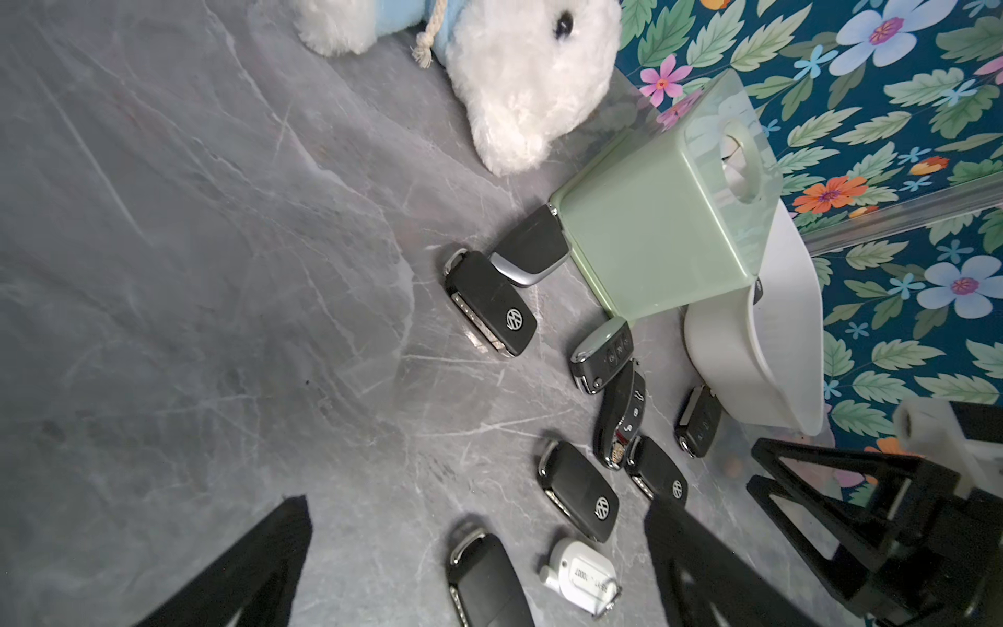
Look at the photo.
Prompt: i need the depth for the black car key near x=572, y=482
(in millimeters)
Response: 214

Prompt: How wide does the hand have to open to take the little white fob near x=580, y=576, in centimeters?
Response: 3.1

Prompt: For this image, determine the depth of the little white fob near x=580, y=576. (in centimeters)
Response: 20.7

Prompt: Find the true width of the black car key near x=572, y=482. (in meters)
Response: 0.036

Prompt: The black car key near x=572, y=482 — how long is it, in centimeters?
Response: 6.7

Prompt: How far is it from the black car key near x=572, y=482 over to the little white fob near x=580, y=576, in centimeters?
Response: 4.9

